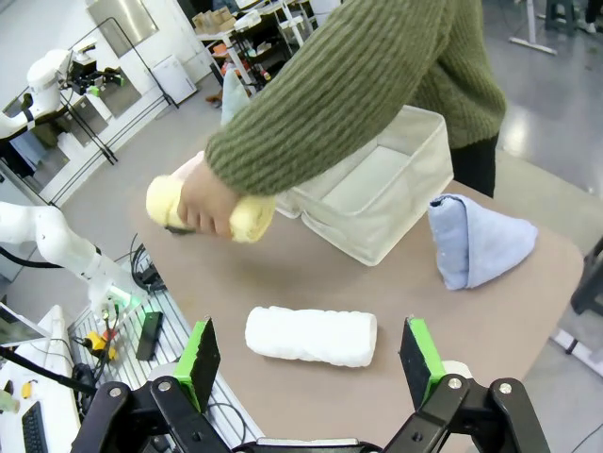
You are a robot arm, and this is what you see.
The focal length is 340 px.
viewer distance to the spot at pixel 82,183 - 375 cm.
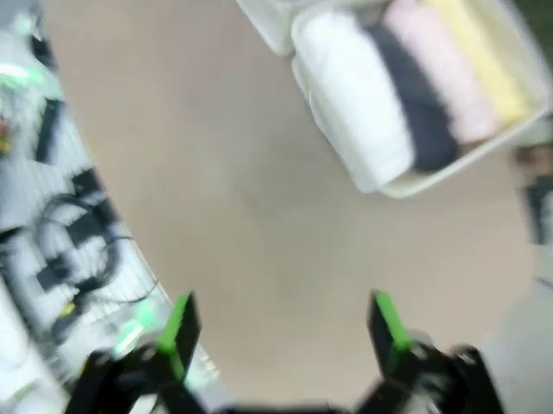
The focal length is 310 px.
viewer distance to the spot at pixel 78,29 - 39 cm.
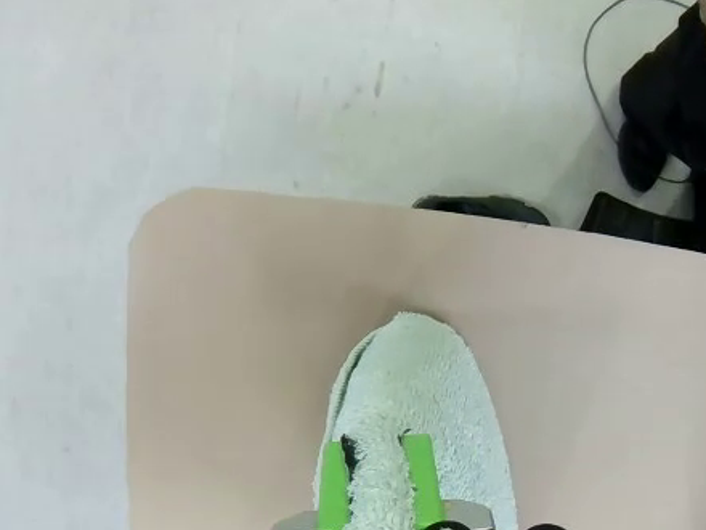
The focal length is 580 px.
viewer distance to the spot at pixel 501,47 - 109 cm.
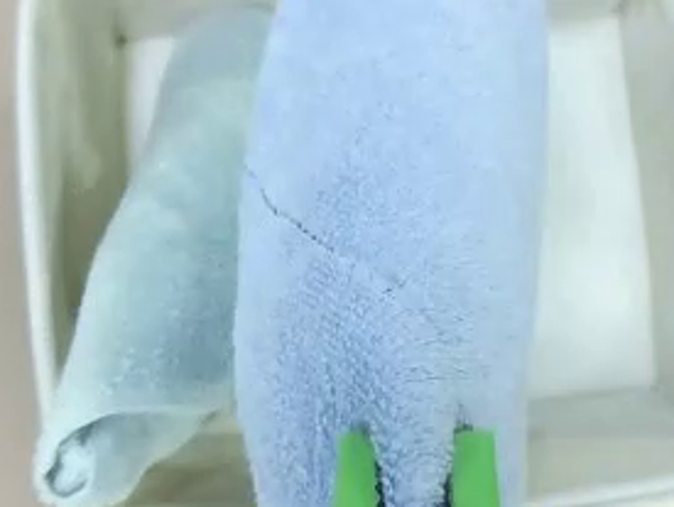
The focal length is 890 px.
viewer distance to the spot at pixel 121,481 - 24 cm.
